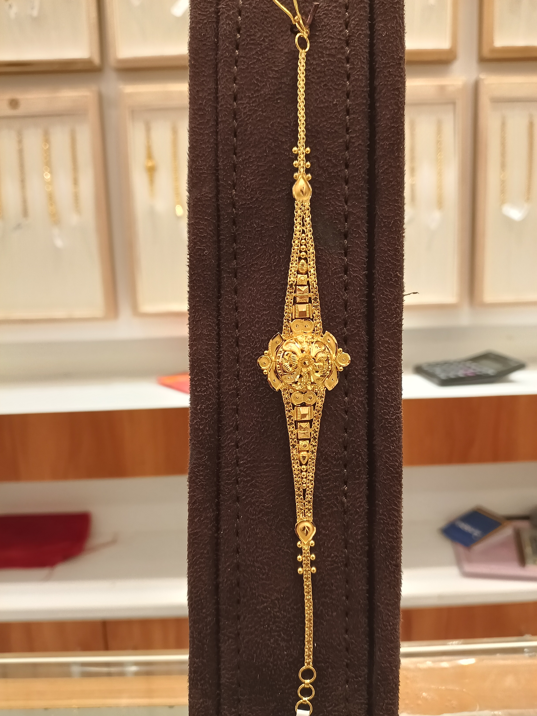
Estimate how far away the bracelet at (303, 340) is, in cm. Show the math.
Endpoints: (276, 2), (308, 714)
True size ≈ 19.4 cm
Apparent size = sqrt((308 - 276)^2 + (714 - 2)^2) = 713 px
Focal length ≈ 560 px
Depth = focal length * true size / apparent size = 560 * 19.4 / 713 = 15.2 cm
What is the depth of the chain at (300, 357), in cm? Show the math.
Endpoints: (296, 0), (296, 714)
True size ≈ 19.5 cm
Apparent size = 714 - 0 = 714 px
Depth = focal length * true size / apparent size = 560 * 19.5 / 714 = 15.3 cm
